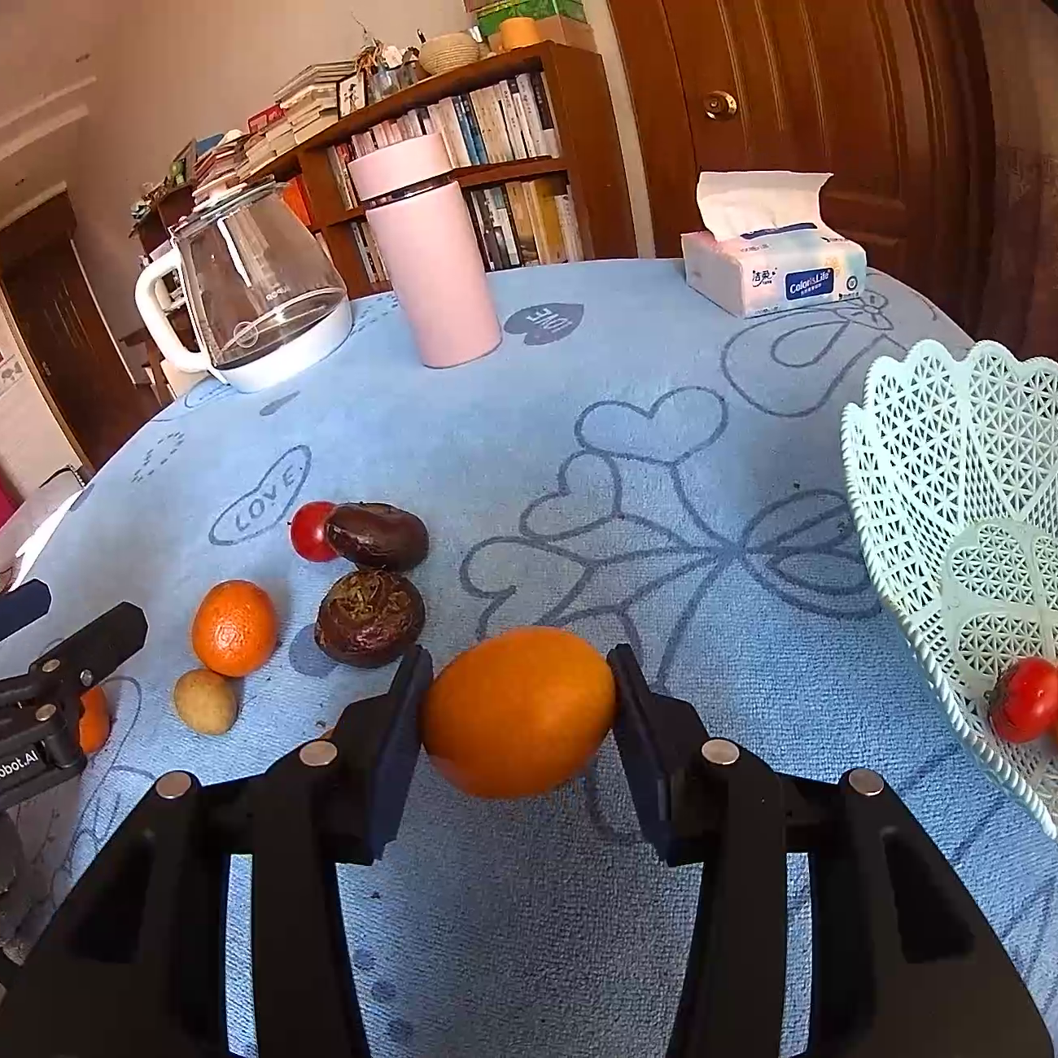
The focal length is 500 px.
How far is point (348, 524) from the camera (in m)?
0.19
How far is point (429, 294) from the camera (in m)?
0.30
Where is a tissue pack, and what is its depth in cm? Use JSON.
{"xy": [766, 255], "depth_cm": 27.5}
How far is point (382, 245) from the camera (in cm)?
28.5
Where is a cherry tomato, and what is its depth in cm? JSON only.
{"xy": [309, 519], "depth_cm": 21.1}
